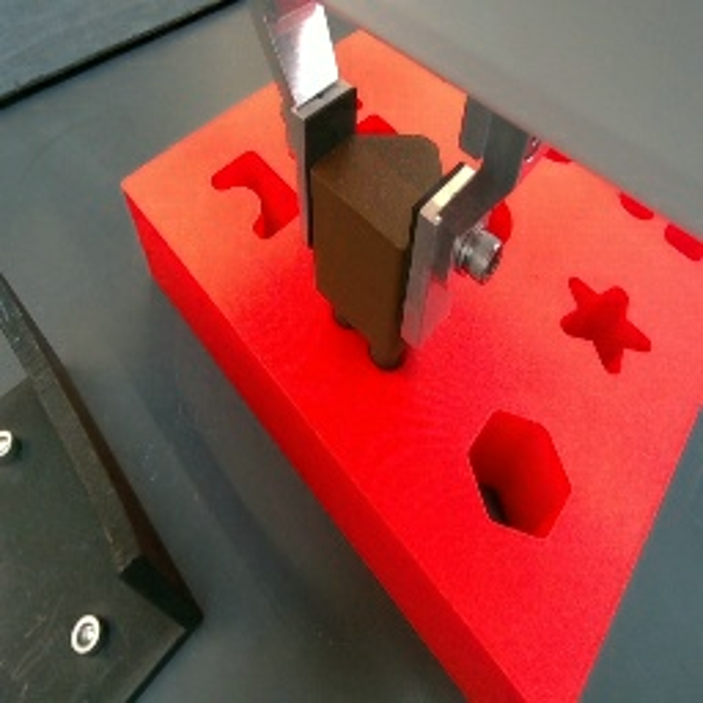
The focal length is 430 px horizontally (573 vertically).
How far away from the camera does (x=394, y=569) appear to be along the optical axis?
0.15 meters

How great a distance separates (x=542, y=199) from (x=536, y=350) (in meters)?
0.07

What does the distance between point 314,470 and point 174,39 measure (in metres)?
0.30

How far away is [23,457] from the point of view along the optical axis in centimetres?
18.3

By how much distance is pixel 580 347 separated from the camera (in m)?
0.17

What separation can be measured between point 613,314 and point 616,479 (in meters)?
0.07

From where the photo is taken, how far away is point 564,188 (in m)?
0.21

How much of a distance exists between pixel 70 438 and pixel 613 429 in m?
0.19

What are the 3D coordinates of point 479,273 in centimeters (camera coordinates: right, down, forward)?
(3.5, -1.6, 11.2)

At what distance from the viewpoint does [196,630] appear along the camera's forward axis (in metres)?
0.17

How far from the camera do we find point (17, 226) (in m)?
0.24

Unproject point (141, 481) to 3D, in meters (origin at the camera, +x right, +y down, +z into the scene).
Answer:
(-0.090, 0.042, 0.190)

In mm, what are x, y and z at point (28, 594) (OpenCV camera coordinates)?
(-119, 68, 162)

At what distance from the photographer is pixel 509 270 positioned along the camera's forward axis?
7.19 inches

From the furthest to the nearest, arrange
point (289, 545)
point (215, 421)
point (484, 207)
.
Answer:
point (215, 421), point (289, 545), point (484, 207)

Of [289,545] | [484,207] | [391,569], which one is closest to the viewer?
[484,207]

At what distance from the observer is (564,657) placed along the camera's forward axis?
0.407ft

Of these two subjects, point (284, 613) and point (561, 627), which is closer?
point (561, 627)

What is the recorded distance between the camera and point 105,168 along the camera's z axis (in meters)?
0.27

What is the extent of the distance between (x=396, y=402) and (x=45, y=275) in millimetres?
202

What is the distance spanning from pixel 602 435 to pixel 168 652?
170 millimetres

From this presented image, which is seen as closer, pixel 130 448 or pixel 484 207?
pixel 484 207
